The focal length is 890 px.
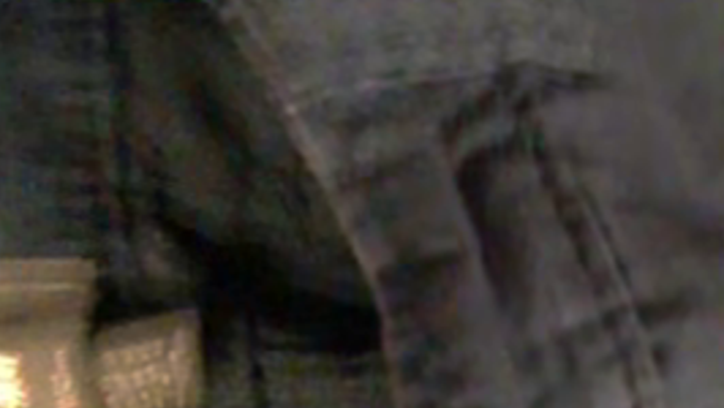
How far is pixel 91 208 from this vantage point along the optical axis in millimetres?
156

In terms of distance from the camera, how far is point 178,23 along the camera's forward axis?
157 millimetres

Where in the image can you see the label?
(17, 374)

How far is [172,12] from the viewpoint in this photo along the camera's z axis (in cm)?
15.7

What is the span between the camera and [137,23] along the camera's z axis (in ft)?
0.513

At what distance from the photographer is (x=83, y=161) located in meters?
0.156

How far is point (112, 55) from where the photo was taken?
0.155 metres
